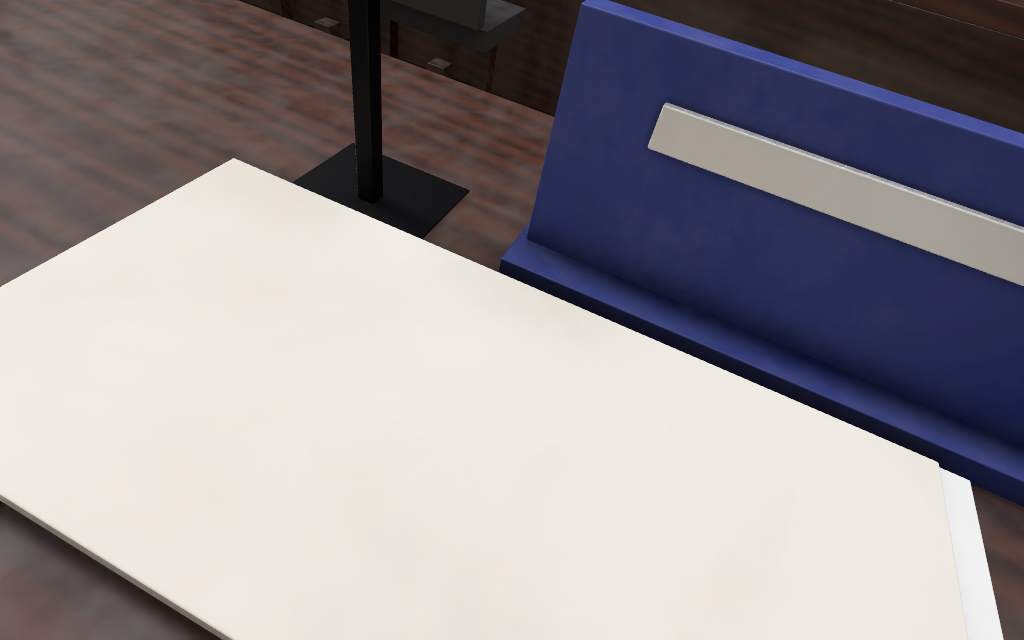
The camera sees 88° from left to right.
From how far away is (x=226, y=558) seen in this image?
320 millimetres

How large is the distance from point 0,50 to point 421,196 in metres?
0.64

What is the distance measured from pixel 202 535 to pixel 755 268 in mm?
490

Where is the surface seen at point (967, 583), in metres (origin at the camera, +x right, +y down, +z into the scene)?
(0.339, 0.196, 0.394)

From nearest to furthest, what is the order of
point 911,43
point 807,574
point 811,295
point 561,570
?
point 561,570 < point 807,574 < point 811,295 < point 911,43

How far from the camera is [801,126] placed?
0.41 meters

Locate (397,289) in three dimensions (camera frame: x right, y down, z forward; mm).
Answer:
(-107, -29, 495)

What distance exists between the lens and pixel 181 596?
0.30 m

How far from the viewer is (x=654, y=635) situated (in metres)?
0.33

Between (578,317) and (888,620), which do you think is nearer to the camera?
(888,620)

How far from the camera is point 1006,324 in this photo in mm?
440

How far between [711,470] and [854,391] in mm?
207

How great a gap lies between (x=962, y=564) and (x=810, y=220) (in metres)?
0.29

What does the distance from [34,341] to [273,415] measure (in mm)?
191

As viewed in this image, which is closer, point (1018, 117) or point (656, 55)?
point (656, 55)

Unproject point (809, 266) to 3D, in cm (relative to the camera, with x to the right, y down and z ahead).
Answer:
(26.8, -4.8, 47.7)

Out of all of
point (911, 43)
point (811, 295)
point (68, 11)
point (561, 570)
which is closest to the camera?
point (561, 570)

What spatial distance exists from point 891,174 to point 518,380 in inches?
13.01

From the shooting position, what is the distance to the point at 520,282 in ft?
1.74

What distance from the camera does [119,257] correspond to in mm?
465

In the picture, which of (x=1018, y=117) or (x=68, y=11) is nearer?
(x=68, y=11)

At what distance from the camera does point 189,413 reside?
14.89 inches

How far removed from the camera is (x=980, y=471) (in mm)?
486
